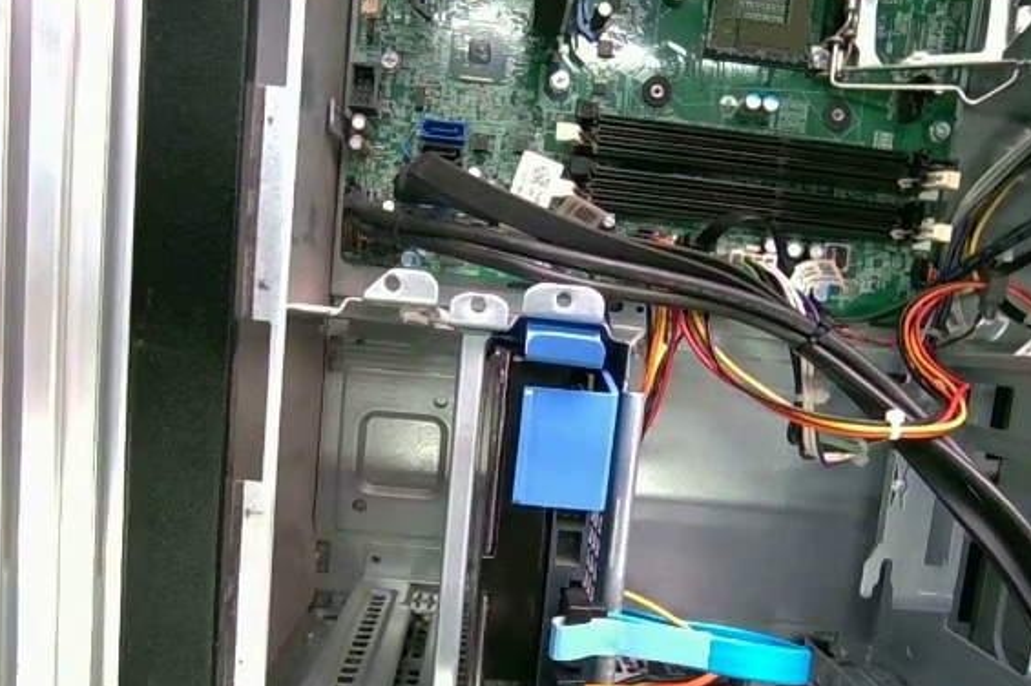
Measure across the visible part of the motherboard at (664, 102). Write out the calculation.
Physical size ≈ 23.6 cm
Edges: (355, 26), (942, 170)
Size in pixels = √((942 − 355)² + (170 − 26)²) = 604 px
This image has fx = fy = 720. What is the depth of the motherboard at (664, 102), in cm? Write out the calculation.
Depth = focal length × physical size / size in pixels = 720 × 23.6 / 604 = 28.1 cm
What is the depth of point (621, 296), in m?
0.23
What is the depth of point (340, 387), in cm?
30.6
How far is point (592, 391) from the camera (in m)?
0.17
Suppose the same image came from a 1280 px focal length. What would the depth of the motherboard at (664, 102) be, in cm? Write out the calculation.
Depth = focal length × physical size / size in pixels = 1280 × 23.6 / 604 = 50.0 cm
